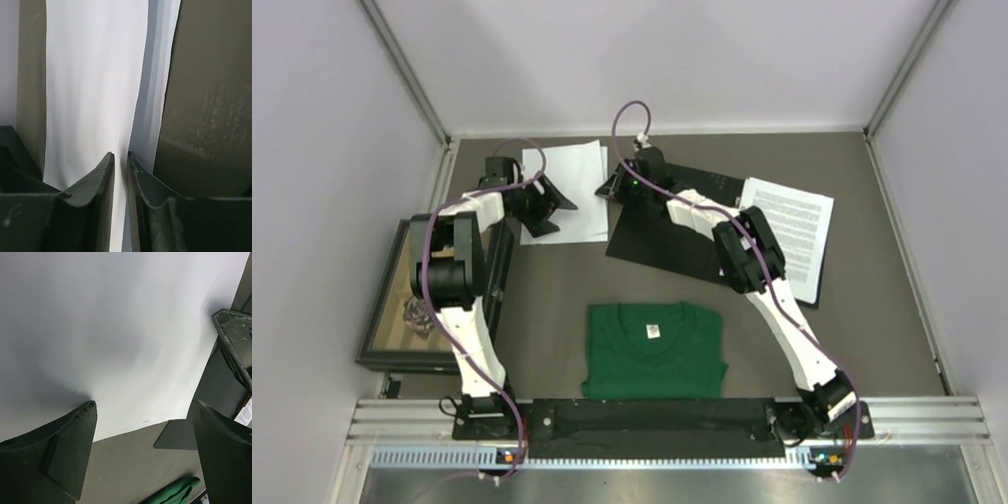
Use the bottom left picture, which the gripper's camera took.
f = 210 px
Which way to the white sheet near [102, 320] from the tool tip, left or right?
Left, that's it.
